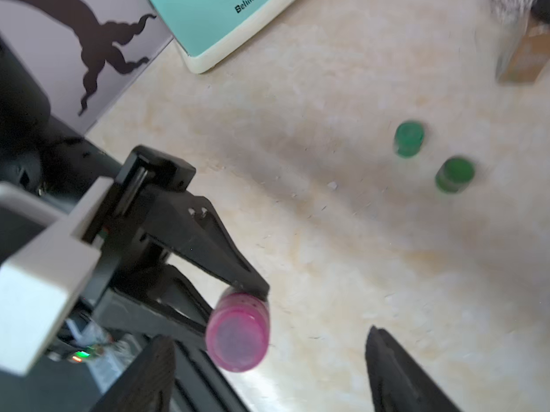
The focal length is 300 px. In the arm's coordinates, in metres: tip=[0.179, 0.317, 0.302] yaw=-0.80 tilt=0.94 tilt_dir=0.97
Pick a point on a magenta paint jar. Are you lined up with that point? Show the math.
Magenta paint jar: pixel (239, 320)
Spot straight below the gripper: (331, 337)
Error right in the image: about -0.030 m
Error up in the image: about 0.009 m
Image right, in the arm's axes = (cos(yaw), sin(yaw)) = (cos(-0.80), sin(-0.80)) = (0.697, -0.717)
Image up, in the arm's axes = (-sin(yaw), cos(yaw)) = (0.717, 0.697)
Move = error right * image right + error up * image up = -0.030 * (0.697, -0.717) + 0.009 * (0.717, 0.697) = (-0.014, 0.028) m
New position = tip + move = (0.179, 0.317) + (-0.014, 0.028) = (0.165, 0.345) m
Length of the move = sqrt((-0.014)^2 + 0.028^2) = 0.031 m
Lined up (within 0.02 m)? 0.031 >= 0.02, so no
